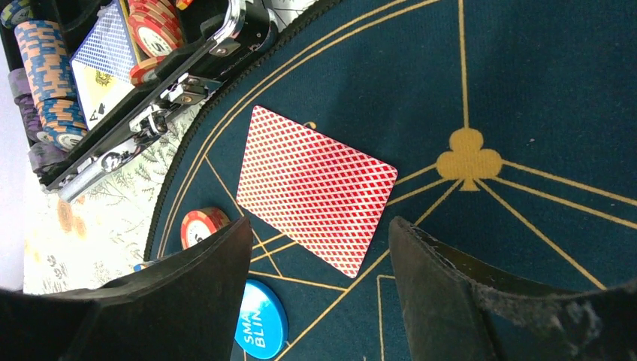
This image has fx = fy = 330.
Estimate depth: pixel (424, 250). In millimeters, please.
99 millimeters

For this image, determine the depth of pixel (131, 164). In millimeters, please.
282 millimeters

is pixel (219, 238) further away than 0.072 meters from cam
yes

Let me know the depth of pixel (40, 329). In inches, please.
1.7 inches

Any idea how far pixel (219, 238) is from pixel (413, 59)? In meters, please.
0.104 meters

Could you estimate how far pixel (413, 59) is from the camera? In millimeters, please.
134 millimeters

